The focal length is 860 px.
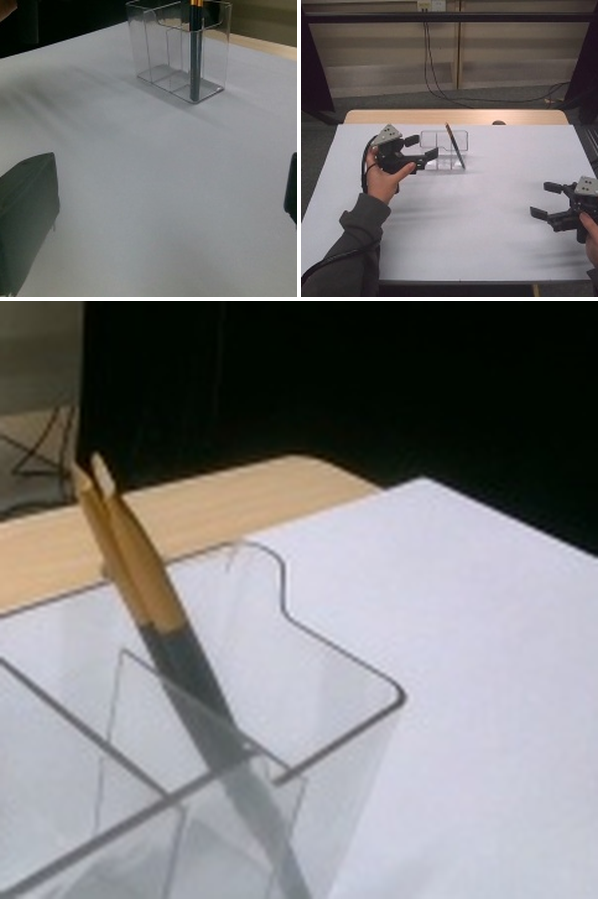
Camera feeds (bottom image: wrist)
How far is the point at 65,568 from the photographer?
445mm

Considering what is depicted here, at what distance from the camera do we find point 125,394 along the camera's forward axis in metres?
1.480

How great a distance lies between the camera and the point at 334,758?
191 mm

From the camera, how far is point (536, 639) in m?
0.450

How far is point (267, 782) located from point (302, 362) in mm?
1365

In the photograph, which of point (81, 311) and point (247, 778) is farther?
point (81, 311)

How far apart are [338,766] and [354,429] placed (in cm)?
128.6

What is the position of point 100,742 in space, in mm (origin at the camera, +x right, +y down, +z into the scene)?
(-37, 27, 157)

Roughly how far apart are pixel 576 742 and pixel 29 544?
29.1 cm

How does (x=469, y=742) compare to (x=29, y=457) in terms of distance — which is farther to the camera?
(x=29, y=457)

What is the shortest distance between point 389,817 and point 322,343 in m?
1.228

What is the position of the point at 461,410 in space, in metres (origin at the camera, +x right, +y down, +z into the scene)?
(0.238, -0.282, 1.319)

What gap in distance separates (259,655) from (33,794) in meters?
0.082

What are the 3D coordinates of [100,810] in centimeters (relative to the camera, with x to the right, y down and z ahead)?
(-3.9, 4.1, 16.2)

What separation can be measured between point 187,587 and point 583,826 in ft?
0.629

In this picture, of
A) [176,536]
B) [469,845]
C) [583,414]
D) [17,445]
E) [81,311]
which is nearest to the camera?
[469,845]

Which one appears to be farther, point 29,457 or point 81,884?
point 29,457

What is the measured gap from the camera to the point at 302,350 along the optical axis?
1.456m

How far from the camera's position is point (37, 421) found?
6.847 ft

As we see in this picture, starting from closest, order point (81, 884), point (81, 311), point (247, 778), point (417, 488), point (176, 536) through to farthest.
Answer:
point (81, 884) → point (247, 778) → point (176, 536) → point (417, 488) → point (81, 311)

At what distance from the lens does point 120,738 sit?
220 millimetres

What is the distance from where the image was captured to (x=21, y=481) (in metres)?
2.093

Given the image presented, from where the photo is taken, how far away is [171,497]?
1.814 feet
